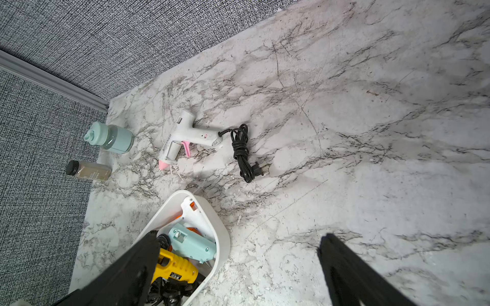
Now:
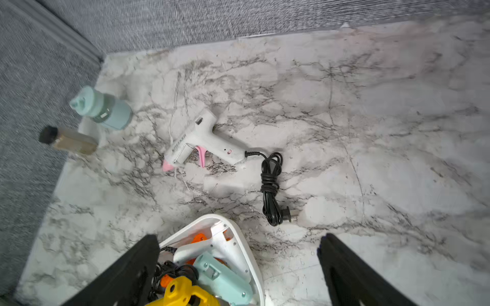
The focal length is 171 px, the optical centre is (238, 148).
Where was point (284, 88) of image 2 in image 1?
[241, 74]
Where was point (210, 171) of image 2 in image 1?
[196, 159]
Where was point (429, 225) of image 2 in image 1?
[375, 138]
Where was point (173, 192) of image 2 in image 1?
[171, 186]
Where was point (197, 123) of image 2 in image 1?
[178, 123]
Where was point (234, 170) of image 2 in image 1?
[214, 151]
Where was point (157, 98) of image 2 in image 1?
[150, 118]
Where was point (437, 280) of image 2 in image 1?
[391, 181]
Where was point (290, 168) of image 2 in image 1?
[256, 133]
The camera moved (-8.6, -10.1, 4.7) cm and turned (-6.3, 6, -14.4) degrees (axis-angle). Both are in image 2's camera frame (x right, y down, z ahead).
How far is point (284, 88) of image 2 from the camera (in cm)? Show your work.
Same point in image 1: (241, 74)
Lens distortion: small, but non-square pixels can throw off triangulation
Depth by eye ~ 37.5 cm
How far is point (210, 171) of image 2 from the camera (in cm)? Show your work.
Same point in image 1: (196, 159)
Lens distortion: small
With the camera's turn undone = (196, 159) rotated by (6.3, -6, 14.4) degrees = (177, 127)
Shift in y = 127 - 171 = -44 px
Pixels from centre = 127 - 148 = -21 px
Depth = (focal length * move down - pixels from centre * move ahead) / shift = (171 * (-10.1) - (-21) * 4.7) / (-44) = (-1727.1 - (-98.7)) / (-44) = -1628.4 / (-44) = 37.0 cm
